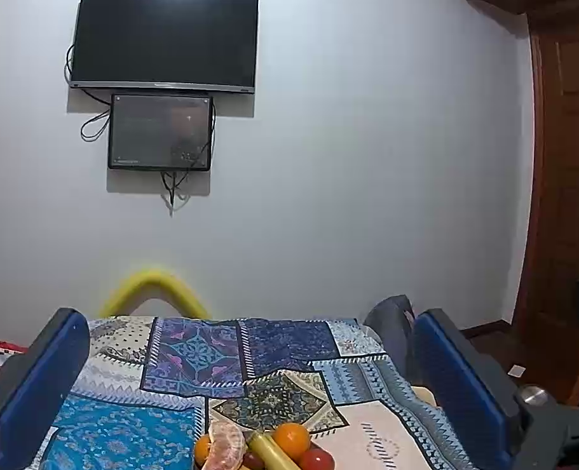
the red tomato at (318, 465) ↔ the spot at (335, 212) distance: 134cm
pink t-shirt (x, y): no pink t-shirt in view
